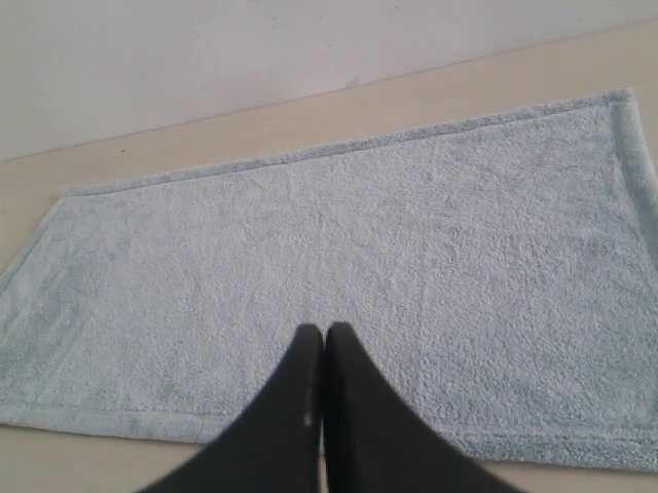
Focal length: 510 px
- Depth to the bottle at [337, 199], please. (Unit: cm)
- Bottle not found.
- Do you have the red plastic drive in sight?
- No.
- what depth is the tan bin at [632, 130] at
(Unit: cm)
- Not in view.
